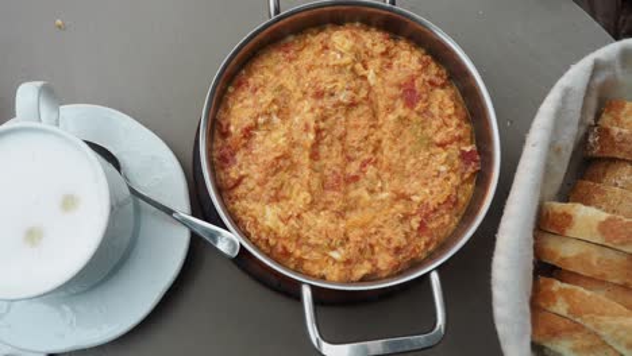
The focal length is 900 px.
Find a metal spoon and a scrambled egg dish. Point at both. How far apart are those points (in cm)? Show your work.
Metal spoon: at (181, 217), depth ≈ 56.4 cm
Scrambled egg dish: at (345, 153), depth ≈ 55.7 cm
Difference in the image plane ≈ 11.0 cm
Depth difference = 56.4 - 55.7 = 0.7 cm
Total distance = sqrt(difference in the image plane^2 + depth difference^2) = sqrt(11.0^2 + 0.7^2) = 11.0 cm
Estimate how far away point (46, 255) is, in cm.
50.0
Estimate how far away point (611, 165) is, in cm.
59.7
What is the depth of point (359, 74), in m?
0.567
